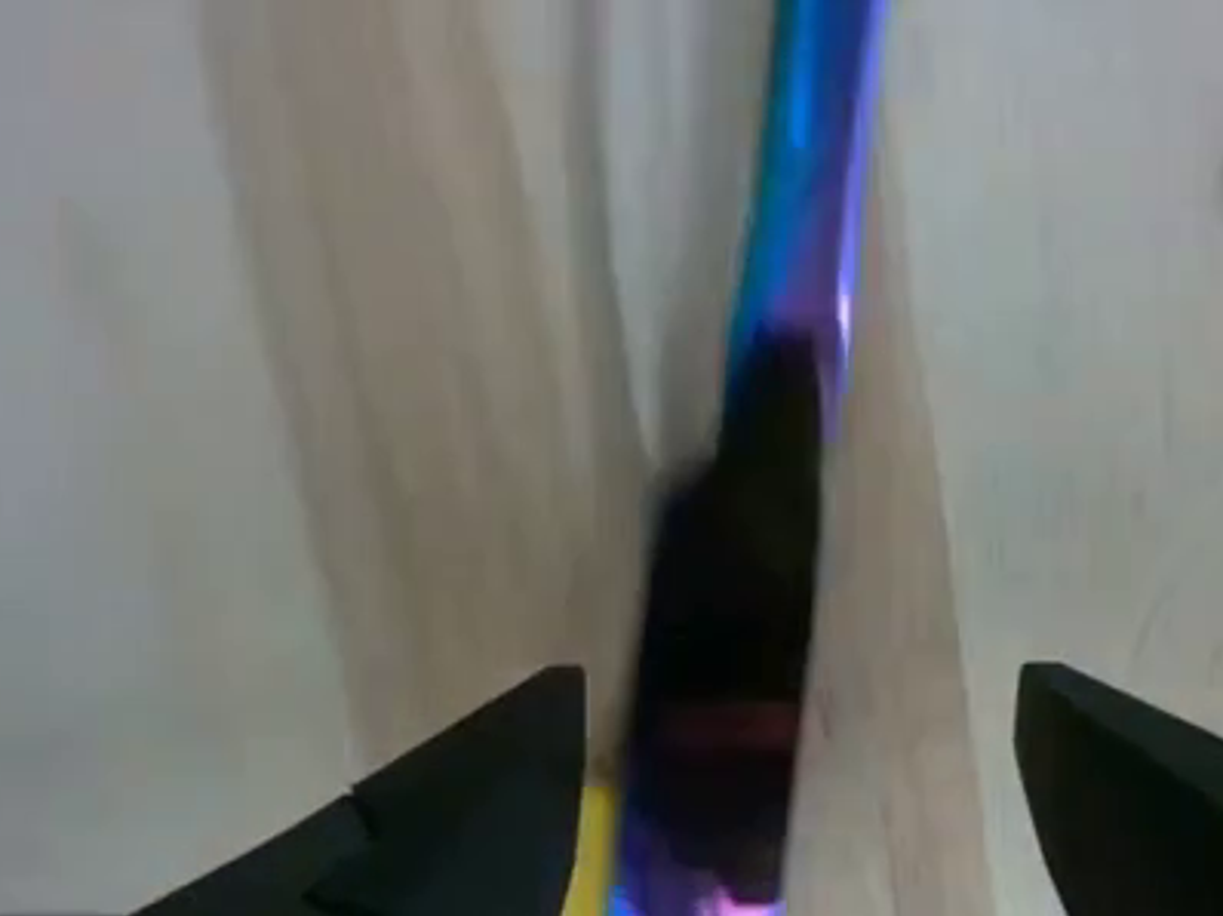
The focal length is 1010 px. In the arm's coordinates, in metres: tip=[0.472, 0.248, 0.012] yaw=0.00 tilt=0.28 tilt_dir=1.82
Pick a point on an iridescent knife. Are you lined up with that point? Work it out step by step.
Iridescent knife: pixel (726, 616)
Spot straight below the gripper: (828, 688)
Gap right in the image: about -0.012 m
Gap up in the image: about 0.009 m
Image right, in the arm's axes = (cos(yaw), sin(yaw)) = (cos(0.00), sin(0.00)) = (1.000, 0.000)
Image up, in the arm's axes = (-sin(yaw), cos(yaw)) = (0.000, 1.000)
Move = gap right * image right + gap up * image up = -0.012 * (1.000, 0.000) + 0.009 * (0.000, 1.000) = (-0.012, 0.009) m
New position = tip + move = (0.472, 0.248) + (-0.012, 0.009) = (0.460, 0.257) m
Length of the move = sqrt((-0.012)^2 + 0.009^2) = 0.015 m
Lined up (within 0.02 m)? 0.015 < 0.02, so yes
